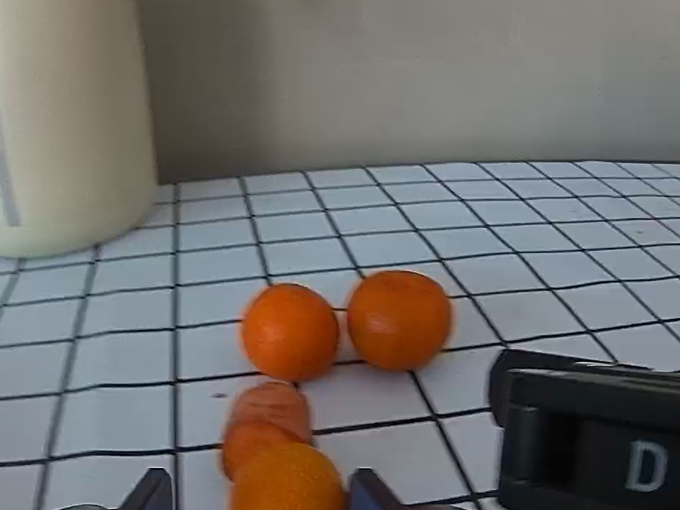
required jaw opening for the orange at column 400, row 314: 4.1cm.
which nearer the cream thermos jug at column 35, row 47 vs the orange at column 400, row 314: The orange.
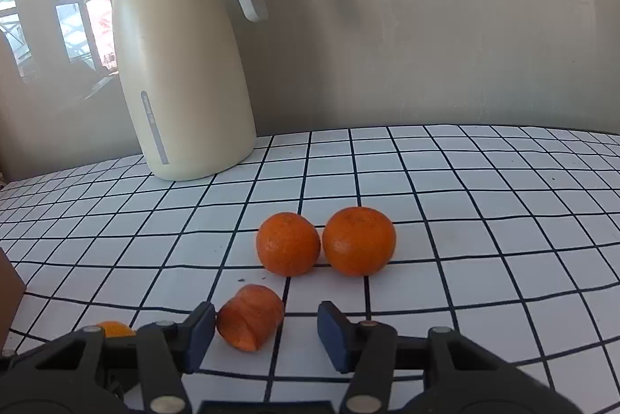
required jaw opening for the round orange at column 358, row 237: 4.2cm.
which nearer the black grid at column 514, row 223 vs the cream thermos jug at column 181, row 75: The black grid.
